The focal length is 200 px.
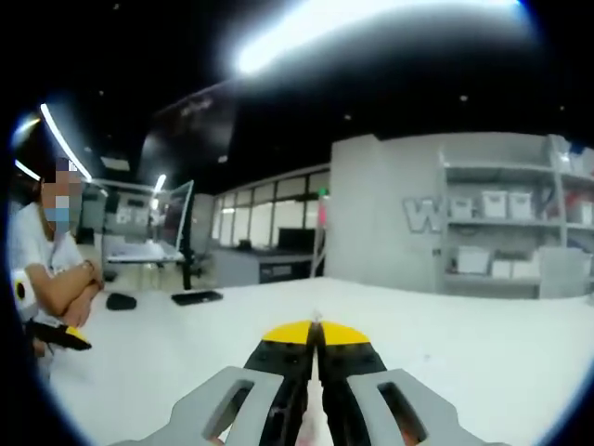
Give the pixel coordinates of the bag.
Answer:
[315, 409]

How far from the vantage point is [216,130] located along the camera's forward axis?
512 millimetres

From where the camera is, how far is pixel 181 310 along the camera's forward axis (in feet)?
1.350

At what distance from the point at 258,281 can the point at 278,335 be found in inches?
86.43

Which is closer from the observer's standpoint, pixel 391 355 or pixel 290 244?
pixel 391 355

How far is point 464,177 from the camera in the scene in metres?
1.658

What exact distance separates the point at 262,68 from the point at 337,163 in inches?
72.24

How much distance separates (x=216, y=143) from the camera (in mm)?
509

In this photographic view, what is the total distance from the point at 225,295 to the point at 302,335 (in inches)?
25.50

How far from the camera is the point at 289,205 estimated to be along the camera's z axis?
4.350m

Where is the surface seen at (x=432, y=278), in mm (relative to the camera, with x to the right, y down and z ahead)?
(1505, 582, 2047)

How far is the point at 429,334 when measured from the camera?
1.254 ft

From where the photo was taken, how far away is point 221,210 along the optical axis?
5.397 meters

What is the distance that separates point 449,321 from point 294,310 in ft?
1.603

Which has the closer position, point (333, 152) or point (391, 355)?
point (391, 355)

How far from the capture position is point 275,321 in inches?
18.35

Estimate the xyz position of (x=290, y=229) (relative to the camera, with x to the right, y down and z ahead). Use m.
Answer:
(-0.380, -0.020, 3.788)

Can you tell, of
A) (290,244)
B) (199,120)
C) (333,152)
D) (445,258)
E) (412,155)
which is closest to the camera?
(199,120)
